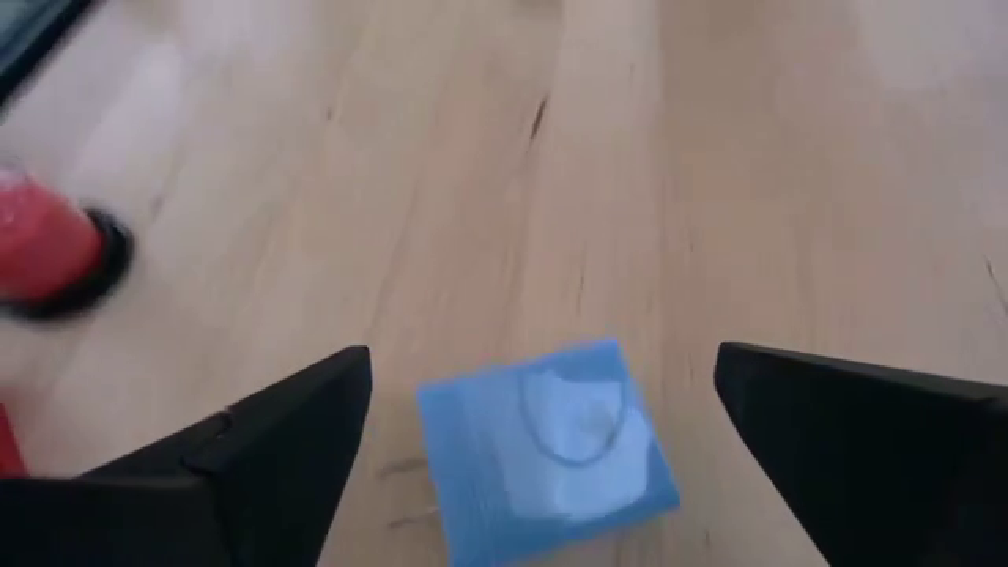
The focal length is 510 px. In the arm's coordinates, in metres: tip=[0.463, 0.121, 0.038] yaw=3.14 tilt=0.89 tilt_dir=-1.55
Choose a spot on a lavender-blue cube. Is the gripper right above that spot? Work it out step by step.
Lavender-blue cube: at (548, 446)
Where the gripper would land: (547, 401)
Offset right in the image ≈ 0.000 m
Offset up in the image ≈ -0.011 m
Image right, in the arm's axes = (cos(yaw), sin(yaw)) = (cos(3.14), sin(3.14)) = (-1.000, 0.002)
Image up, in the arm's axes = (-sin(yaw), cos(yaw)) = (-0.002, -1.000)
Move = offset right × image right + offset up × image up = 0.000 × (-1.000, 0.002) + (-0.011) × (-0.002, -1.000) = (0.000, 0.011) m
New position = tip + move = (0.463, 0.121) + (0.000, 0.011) = (0.463, 0.132) m
Length of the move = √(0.000² + 0.011²) = 0.011 m
Lined up (within 0.02 m)? 0.011 < 0.02, so yes
